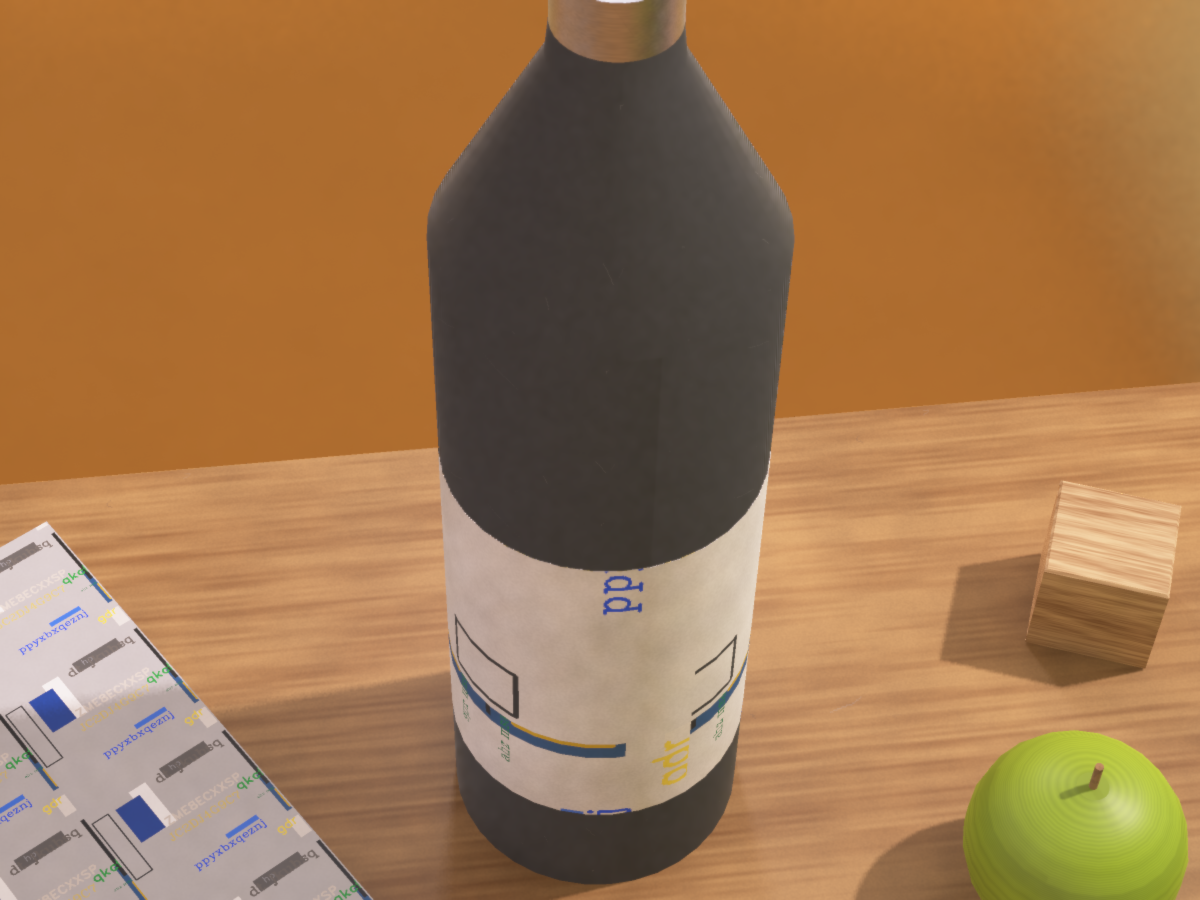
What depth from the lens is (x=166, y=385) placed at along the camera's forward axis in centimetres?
119.0

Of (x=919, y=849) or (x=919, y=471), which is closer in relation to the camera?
(x=919, y=849)

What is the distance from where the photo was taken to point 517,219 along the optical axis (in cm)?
51.0

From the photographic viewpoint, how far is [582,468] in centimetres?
54.4

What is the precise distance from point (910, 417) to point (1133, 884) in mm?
226

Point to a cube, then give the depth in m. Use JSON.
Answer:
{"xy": [1104, 574], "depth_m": 0.722}

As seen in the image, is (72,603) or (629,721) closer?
(629,721)

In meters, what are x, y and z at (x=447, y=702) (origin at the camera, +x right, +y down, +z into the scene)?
(-0.049, 0.081, 0.733)

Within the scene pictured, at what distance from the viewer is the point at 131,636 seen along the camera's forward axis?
72.7 centimetres

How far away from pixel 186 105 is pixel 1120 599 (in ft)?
1.729

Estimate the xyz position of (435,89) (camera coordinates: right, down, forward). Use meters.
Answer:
(-0.077, -0.169, 1.063)

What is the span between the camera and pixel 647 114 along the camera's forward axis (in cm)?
49.6

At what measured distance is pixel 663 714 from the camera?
62.8cm

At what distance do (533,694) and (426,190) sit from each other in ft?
1.739

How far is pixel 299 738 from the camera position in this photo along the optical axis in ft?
2.373

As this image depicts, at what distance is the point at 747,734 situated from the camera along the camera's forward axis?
0.727 meters

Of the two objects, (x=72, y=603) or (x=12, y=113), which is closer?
(x=72, y=603)

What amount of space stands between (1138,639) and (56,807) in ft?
1.132
